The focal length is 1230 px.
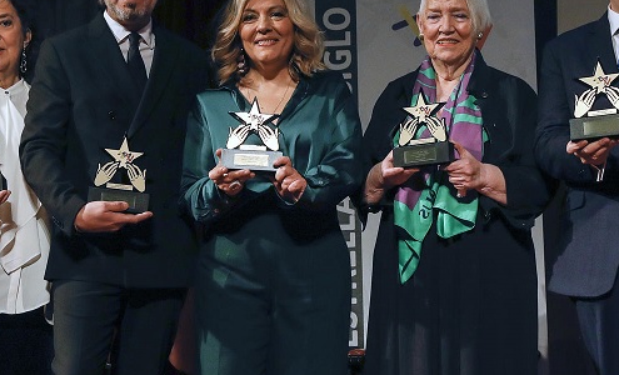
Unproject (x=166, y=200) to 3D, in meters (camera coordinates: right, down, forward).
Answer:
(-0.39, 0.04, 3.38)

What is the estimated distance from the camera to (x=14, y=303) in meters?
3.36

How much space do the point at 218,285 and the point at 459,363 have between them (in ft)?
2.22

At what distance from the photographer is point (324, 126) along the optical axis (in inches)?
135

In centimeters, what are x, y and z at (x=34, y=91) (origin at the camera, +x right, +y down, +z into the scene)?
(-77, -27, 339)

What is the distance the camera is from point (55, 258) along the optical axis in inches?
130

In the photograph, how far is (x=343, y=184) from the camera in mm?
3330

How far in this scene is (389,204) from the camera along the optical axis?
341 centimetres

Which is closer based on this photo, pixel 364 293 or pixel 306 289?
pixel 306 289

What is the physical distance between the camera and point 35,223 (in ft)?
11.4

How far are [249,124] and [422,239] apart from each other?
0.56m

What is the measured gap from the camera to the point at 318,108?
3.43 meters

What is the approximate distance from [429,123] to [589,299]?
25.2 inches

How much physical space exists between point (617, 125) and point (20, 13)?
1739mm

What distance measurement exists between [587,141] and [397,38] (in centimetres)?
181

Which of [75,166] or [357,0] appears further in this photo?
[357,0]

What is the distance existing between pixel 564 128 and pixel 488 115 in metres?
0.21

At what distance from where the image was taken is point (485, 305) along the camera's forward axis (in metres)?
3.27

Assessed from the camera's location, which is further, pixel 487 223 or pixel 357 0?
pixel 357 0

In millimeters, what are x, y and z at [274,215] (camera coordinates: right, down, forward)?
(-96, 77, 3358)

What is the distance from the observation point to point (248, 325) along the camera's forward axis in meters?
3.32
